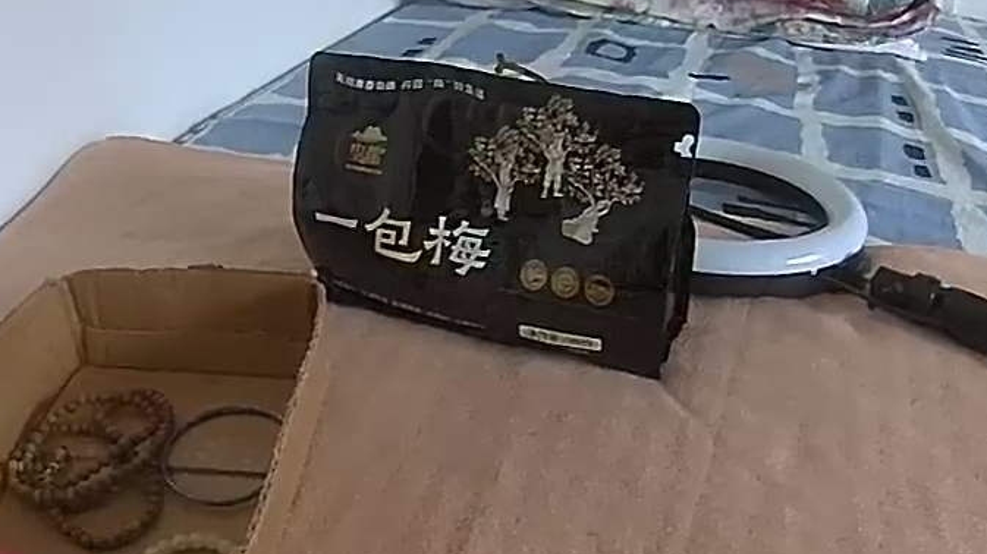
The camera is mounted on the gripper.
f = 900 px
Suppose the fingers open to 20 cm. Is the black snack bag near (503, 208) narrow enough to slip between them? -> yes
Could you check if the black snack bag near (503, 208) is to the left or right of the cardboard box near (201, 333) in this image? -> right
